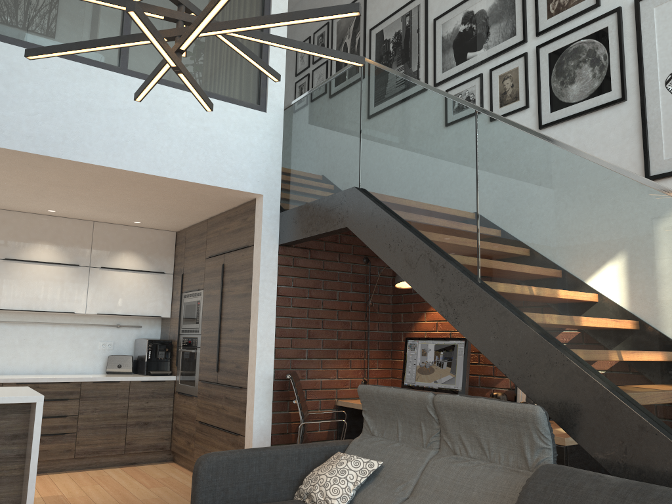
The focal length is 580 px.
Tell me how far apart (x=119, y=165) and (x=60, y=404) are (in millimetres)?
2574

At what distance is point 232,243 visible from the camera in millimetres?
5138

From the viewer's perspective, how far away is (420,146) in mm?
3491

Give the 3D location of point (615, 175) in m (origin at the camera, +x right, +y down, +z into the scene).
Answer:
(1.17, -0.32, 2.44)

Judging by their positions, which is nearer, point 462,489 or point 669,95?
point 462,489

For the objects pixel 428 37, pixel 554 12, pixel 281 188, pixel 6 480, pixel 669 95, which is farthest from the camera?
pixel 428 37

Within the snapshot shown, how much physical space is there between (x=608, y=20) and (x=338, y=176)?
6.74ft

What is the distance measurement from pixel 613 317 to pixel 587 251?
31 centimetres

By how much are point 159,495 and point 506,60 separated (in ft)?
14.3

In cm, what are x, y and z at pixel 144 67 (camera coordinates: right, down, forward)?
(-143, -138, 434)

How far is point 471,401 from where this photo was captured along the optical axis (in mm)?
2694

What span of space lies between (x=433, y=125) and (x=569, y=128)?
1182 mm

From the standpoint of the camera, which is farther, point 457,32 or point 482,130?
point 457,32

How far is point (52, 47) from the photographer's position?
5.93 feet

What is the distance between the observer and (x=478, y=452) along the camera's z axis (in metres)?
2.68

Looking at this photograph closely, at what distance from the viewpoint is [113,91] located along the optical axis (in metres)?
4.14

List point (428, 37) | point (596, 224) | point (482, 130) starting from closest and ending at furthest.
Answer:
point (596, 224)
point (482, 130)
point (428, 37)

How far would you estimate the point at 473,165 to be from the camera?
311 centimetres

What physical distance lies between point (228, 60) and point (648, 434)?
398 centimetres

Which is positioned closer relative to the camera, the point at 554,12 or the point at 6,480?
the point at 6,480

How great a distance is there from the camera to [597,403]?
2348mm

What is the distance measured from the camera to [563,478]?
7.14 ft

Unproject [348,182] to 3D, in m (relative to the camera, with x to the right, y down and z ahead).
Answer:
(0.09, -0.49, 4.09)
